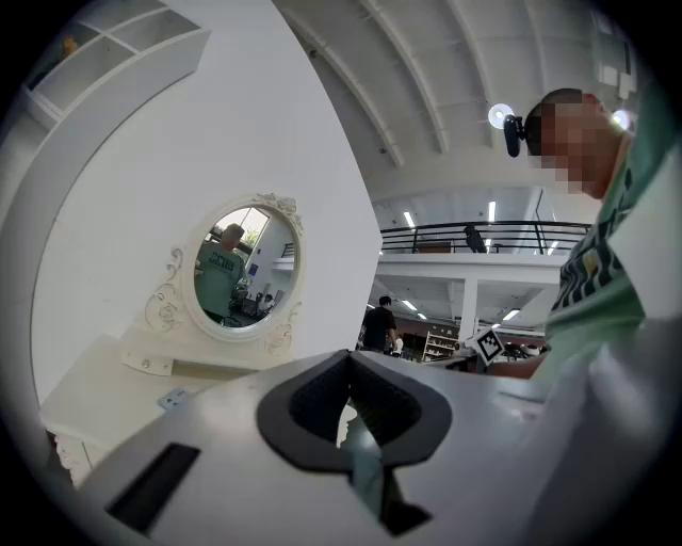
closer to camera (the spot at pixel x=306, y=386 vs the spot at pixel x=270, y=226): spot at pixel x=306, y=386
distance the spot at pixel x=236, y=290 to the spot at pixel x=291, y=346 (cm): 41.8
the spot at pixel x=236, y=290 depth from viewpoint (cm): 63.4
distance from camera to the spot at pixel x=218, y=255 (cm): 56.9
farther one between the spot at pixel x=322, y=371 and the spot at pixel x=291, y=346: spot at pixel x=291, y=346
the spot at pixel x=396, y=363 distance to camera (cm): 8.5
